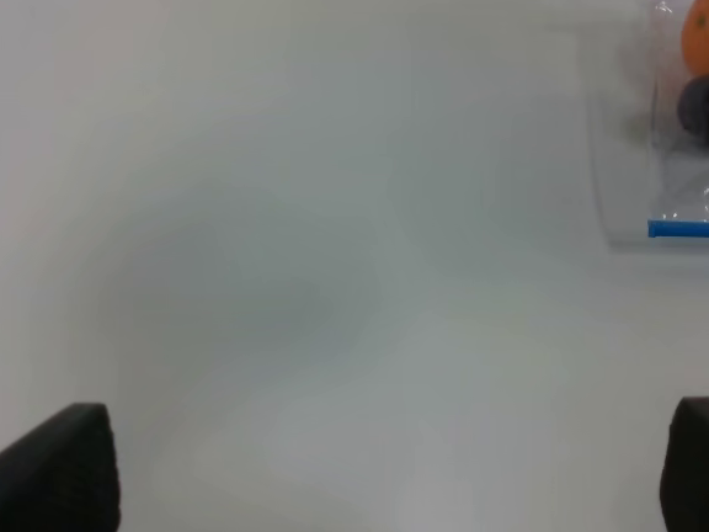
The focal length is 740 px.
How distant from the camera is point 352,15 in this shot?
570 mm

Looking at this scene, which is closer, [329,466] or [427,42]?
[329,466]

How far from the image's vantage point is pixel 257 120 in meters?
0.523

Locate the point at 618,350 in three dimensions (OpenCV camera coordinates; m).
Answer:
(0.151, 0.048, 0.425)

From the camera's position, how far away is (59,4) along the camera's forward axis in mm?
569

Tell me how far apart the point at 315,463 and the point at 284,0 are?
0.360m

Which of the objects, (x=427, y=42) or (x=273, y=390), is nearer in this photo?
(x=273, y=390)

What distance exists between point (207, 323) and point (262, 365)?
4.3 centimetres

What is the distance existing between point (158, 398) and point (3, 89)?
26.6cm

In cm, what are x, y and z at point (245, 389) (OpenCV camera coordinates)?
(-5.9, 6.7, 40.7)

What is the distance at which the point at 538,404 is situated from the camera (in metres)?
0.403

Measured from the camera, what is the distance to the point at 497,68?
550 mm

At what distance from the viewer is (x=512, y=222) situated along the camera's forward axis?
479 mm

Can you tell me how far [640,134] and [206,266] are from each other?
0.312 metres

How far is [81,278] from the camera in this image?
1.472 feet

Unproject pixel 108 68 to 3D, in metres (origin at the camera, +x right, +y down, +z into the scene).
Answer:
(-0.173, -0.139, 0.537)

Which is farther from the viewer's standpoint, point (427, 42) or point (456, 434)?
point (427, 42)

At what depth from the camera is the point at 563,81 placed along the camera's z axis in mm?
545

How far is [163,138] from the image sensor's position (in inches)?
20.10

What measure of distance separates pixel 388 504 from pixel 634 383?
0.154 metres

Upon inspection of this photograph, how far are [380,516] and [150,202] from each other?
0.246 meters
